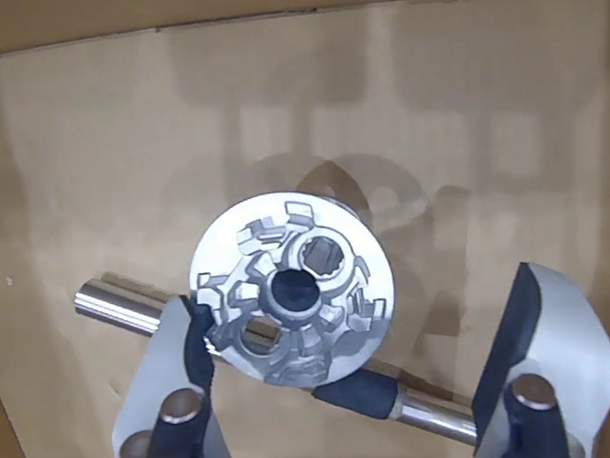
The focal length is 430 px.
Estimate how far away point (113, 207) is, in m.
0.166
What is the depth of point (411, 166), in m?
0.160
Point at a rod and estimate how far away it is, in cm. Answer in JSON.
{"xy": [426, 414], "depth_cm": 18.3}
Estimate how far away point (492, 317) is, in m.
0.180
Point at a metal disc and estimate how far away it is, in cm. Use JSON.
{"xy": [292, 296], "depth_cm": 12.6}
